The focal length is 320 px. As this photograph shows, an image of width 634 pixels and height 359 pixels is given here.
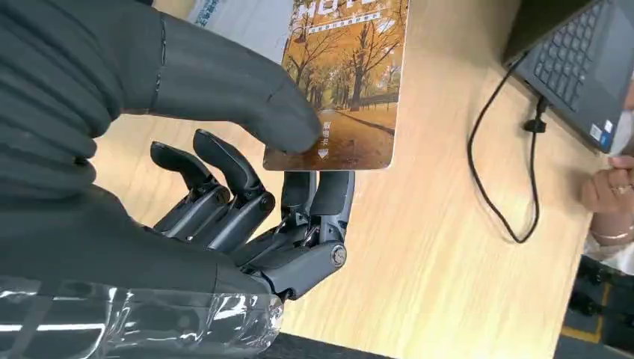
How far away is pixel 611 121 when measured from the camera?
469mm

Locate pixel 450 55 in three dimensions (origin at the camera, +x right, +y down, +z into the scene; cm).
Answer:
(14.7, -13.9, 35.4)

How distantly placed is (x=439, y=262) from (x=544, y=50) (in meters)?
0.295

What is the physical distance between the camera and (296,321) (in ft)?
0.960

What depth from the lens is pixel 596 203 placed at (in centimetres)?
43.7

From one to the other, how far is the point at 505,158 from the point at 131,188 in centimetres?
41.1

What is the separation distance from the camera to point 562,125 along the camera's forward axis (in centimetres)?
44.5

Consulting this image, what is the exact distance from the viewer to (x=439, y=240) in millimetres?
363

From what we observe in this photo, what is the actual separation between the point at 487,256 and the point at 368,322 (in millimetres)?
183

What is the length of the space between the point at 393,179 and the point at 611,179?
0.306 m

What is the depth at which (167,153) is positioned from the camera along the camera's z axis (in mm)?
155

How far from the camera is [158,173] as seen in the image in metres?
0.243

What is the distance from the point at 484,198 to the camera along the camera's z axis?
39.1cm

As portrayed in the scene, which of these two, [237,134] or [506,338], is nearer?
[237,134]

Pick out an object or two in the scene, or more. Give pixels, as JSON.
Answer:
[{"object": "card", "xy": [351, 83]}]

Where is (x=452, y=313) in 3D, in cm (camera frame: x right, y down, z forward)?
(16.0, 15.5, 37.9)

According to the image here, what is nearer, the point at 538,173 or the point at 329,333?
the point at 329,333
